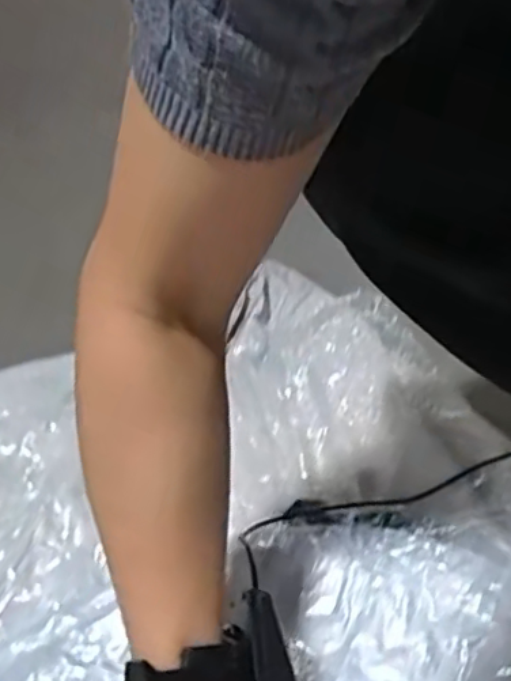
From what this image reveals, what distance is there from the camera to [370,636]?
480 mm

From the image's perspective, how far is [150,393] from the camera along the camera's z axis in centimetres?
34.6

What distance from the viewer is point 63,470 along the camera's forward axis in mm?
649

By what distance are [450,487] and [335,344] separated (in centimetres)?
18.7

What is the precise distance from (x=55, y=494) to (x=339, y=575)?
10.07 inches

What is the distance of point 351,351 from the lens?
672 millimetres

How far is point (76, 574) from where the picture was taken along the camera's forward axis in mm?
585

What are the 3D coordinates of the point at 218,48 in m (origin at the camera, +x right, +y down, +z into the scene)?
(-0.010, -0.091, 0.259)

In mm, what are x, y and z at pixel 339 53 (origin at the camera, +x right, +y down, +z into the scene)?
(30, -94, 269)

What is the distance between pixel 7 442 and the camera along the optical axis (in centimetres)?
68.1

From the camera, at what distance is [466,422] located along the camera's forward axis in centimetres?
58.3

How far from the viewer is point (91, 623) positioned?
20.86 inches

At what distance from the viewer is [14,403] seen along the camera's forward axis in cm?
70.8

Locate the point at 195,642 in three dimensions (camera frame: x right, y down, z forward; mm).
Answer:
(-28, 144, 345)
